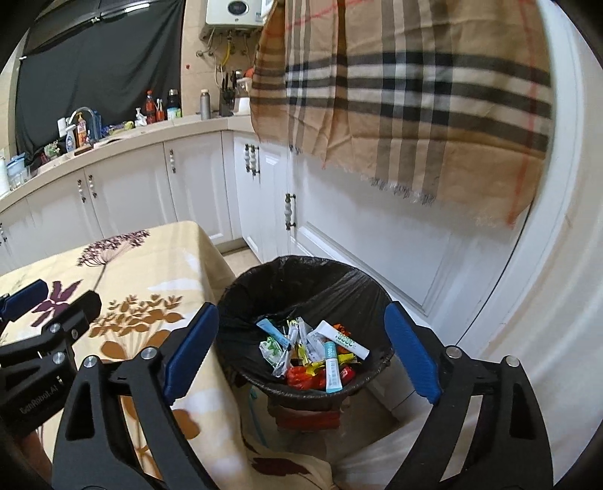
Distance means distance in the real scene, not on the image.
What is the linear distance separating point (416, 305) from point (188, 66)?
5.857 ft

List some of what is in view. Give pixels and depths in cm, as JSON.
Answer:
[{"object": "hanging plaid cloth", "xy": [415, 94], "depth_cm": 22.4}, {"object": "black-lined bin", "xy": [264, 283], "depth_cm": 42.2}]

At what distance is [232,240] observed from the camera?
1346 mm

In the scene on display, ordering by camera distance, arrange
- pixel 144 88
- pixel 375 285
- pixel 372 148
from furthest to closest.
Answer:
pixel 144 88, pixel 375 285, pixel 372 148

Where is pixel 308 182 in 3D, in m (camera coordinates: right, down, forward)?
(0.013, -0.156, 0.591)

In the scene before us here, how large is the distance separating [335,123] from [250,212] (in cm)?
79.6

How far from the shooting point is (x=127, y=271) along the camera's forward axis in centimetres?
27.3

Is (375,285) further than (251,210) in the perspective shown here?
No

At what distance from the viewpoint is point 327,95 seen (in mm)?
346

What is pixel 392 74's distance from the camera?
0.233 meters

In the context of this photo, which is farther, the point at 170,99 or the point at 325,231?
the point at 170,99

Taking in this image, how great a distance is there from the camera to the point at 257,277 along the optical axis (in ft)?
1.347

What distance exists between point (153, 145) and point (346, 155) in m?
0.951

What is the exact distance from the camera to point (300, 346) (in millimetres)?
389

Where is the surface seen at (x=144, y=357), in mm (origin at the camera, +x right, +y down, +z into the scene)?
(-58, 42, 63)

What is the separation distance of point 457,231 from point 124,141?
119.5cm

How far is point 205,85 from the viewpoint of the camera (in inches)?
47.87

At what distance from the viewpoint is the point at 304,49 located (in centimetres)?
35.4
